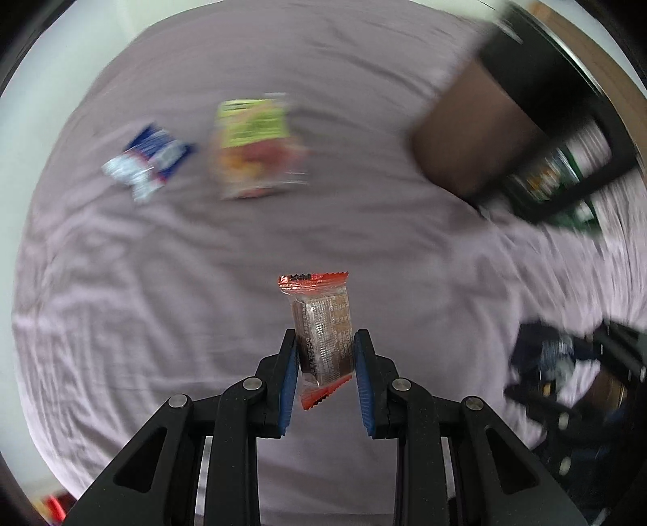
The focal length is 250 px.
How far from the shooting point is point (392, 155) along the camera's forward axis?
0.798 feet

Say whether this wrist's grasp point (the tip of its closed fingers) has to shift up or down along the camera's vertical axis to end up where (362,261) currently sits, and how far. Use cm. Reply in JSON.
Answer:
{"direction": "up", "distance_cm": 4.4}

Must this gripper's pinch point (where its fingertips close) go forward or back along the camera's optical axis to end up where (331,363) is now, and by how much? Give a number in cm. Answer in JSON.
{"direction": "back", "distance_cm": 2.9}

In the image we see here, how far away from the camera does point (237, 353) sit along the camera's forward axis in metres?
0.175

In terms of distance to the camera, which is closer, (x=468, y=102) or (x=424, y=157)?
(x=468, y=102)

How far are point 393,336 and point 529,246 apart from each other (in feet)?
0.748

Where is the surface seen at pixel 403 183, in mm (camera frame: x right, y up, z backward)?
(79, 91, -235)

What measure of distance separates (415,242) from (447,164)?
0.298ft

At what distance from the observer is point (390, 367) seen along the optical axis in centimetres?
8.5

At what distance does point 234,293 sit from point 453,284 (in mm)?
192

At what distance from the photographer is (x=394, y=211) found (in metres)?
0.224

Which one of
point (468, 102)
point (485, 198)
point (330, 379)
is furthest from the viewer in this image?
point (485, 198)

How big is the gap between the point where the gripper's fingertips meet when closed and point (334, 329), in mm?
31

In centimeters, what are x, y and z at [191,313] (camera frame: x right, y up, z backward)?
(-10.8, -3.3, -17.8)

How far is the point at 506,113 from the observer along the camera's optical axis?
0.421 feet

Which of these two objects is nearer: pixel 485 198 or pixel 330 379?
pixel 330 379

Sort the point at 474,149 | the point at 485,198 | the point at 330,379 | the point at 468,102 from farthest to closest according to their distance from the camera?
the point at 485,198 > the point at 474,149 > the point at 468,102 > the point at 330,379

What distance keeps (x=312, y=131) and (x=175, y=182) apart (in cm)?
15.4

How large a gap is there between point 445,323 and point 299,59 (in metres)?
0.414

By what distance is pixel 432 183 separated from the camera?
24.2 cm

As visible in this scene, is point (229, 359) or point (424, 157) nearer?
point (229, 359)

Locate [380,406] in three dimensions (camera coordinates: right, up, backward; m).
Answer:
(0.016, -0.040, -0.066)

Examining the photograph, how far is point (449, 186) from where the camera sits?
0.233m

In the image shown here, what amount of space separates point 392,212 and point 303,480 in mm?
247

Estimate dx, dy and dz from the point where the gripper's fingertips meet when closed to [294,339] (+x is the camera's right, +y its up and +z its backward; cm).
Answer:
(-1.3, 0.7, 2.9)

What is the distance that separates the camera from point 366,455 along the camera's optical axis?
0.525ft

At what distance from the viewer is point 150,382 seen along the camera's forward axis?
15.6 centimetres
